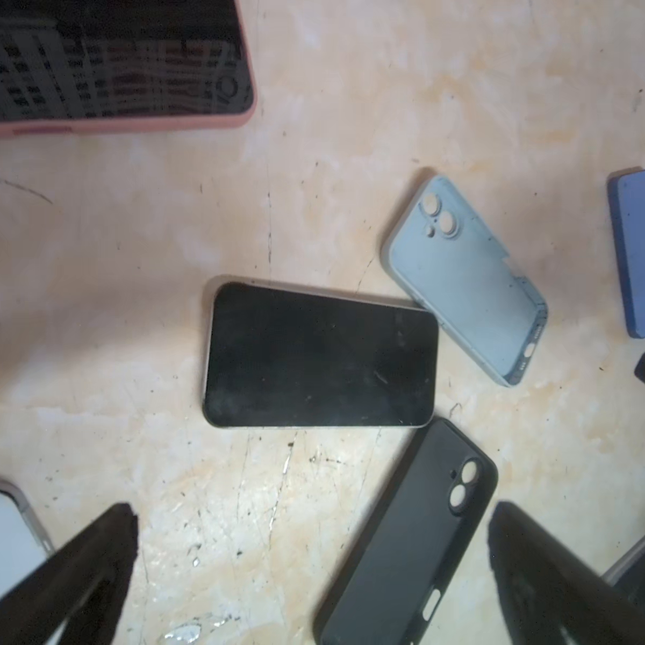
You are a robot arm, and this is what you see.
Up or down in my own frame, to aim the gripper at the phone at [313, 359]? Move down.
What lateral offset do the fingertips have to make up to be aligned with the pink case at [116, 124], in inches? 3.3 in left, more or less.
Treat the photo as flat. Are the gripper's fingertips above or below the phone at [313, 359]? The gripper's fingertips appear below the phone at [313, 359] in the photo.
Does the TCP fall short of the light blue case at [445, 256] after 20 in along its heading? No
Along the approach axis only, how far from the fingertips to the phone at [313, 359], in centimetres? Approximately 11.3 cm.
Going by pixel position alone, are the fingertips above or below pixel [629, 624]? The fingertips appear above pixel [629, 624] in the image.
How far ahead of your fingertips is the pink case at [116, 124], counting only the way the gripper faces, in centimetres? Close to 12.1 cm.
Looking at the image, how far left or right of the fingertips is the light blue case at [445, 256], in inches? Roughly 3.8 in right.
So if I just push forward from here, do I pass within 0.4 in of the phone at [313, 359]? No
